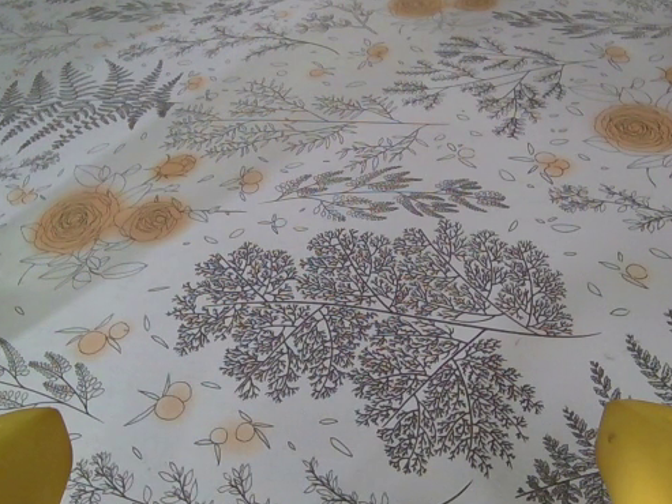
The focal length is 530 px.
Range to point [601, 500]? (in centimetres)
15.9 cm

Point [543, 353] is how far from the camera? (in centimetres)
19.0 cm

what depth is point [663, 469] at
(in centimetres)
7.9 cm

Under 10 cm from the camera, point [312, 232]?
nope

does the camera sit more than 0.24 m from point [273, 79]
yep

